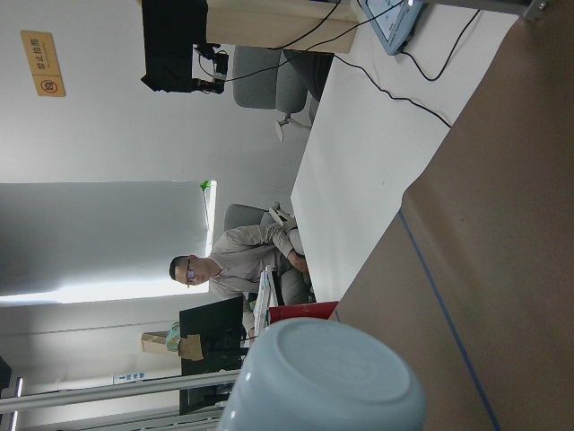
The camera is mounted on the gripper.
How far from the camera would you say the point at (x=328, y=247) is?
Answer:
The depth is 135.3cm.
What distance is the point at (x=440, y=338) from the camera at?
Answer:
Maybe 63.7cm.
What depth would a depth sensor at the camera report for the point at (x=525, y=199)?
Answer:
Its depth is about 47.6cm.
